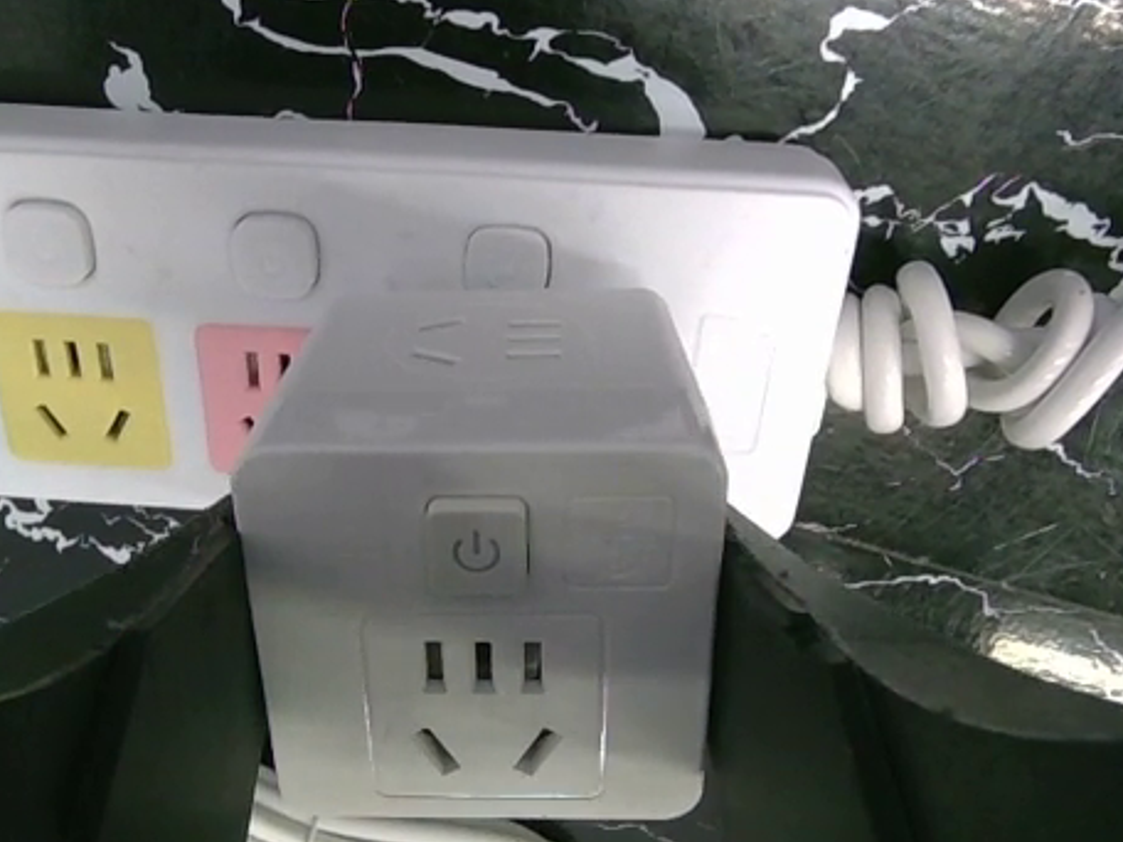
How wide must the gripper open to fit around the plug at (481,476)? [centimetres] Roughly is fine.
~6 centimetres.
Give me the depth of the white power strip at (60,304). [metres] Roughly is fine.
~0.18 metres.
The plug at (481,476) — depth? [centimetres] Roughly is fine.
~11 centimetres.
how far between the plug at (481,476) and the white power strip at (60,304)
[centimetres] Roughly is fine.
~11 centimetres.
